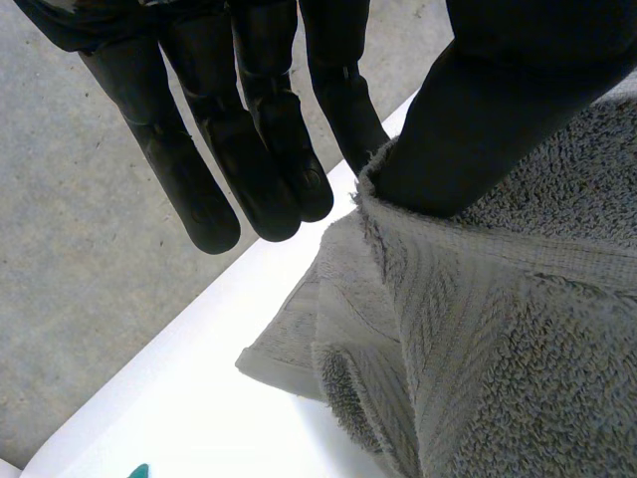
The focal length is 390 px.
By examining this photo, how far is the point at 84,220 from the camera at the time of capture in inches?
21.82

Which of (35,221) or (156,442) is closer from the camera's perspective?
(156,442)

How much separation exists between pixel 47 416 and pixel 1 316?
0.534ft

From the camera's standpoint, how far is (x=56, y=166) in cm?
53.4

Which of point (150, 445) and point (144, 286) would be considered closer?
point (150, 445)

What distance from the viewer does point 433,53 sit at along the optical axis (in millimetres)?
752

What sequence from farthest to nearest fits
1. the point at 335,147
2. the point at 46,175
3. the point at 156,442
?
the point at 335,147 → the point at 46,175 → the point at 156,442

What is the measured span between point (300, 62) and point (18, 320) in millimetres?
574

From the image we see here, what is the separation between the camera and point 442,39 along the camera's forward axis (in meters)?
0.757

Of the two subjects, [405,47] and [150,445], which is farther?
[405,47]

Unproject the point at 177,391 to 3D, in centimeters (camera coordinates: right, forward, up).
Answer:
(-14.3, 39.1, -15.0)

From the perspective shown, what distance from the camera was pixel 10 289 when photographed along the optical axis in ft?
1.737

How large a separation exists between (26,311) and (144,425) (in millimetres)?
297

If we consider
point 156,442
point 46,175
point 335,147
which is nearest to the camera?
point 156,442

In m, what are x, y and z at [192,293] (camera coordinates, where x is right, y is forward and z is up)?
(-0.203, 0.626, -0.082)

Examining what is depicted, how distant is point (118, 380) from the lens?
21.85 inches

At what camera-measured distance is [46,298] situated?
1.797 feet

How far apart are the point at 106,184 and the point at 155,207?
74mm

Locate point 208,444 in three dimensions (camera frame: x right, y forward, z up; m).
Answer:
(-0.082, 0.287, -0.150)

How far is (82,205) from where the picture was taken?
1.810ft

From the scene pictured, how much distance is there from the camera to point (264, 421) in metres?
0.267

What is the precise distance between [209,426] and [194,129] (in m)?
0.448

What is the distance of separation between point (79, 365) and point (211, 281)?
22.6 cm
